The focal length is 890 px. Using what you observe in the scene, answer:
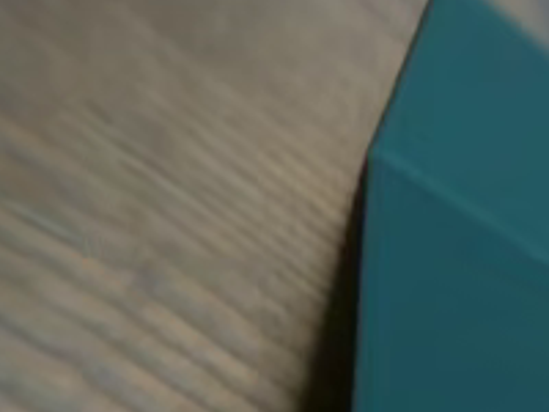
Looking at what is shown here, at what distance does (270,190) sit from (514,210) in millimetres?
116

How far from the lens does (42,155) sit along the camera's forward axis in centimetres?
26.0

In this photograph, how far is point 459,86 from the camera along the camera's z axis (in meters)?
0.342

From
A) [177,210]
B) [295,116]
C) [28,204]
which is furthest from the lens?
[295,116]

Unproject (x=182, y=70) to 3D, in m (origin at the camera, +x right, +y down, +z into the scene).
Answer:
(-0.029, -0.043, 0.282)

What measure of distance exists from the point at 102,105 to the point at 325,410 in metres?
0.133

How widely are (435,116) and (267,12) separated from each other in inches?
3.14

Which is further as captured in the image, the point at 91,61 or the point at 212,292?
the point at 212,292

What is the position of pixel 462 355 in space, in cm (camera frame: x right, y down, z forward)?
(6.7, 5.3, 31.6)

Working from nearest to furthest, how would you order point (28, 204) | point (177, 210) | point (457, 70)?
point (28, 204) → point (177, 210) → point (457, 70)

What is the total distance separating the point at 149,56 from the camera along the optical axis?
276 mm

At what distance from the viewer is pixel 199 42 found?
0.284 meters

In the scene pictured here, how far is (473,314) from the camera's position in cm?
33.0

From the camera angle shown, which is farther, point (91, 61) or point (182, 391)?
point (182, 391)

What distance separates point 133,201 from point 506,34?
17.0cm

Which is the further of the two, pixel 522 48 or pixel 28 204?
pixel 522 48

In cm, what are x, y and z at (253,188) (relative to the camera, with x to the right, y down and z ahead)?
(-0.7, -0.6, 29.8)

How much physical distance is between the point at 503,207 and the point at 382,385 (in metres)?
0.110

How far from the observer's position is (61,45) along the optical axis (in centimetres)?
26.1

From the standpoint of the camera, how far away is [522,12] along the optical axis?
1.174ft

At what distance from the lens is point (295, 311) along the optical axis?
309 mm

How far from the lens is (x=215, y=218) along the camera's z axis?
0.954ft

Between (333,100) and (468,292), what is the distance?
8.8 centimetres
